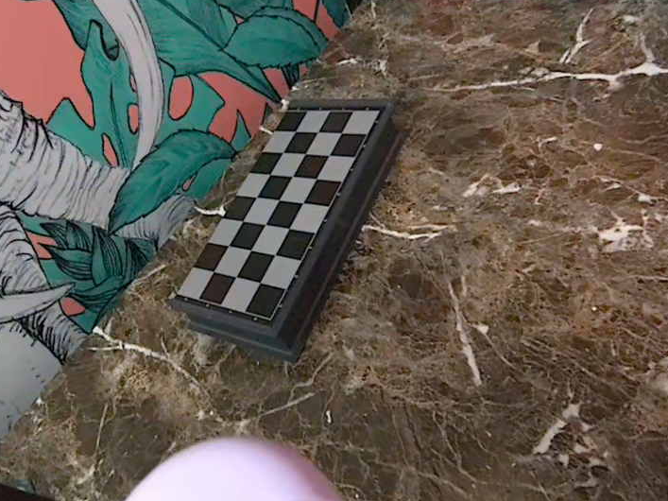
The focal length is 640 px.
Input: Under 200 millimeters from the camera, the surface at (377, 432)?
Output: no
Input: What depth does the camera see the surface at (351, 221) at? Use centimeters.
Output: 56.4 centimeters
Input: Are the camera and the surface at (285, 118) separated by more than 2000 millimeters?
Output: no
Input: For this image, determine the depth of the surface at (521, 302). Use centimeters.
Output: 48.0 centimeters
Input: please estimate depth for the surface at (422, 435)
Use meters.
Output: 0.447 meters
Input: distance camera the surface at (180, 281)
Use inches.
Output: 24.6 inches
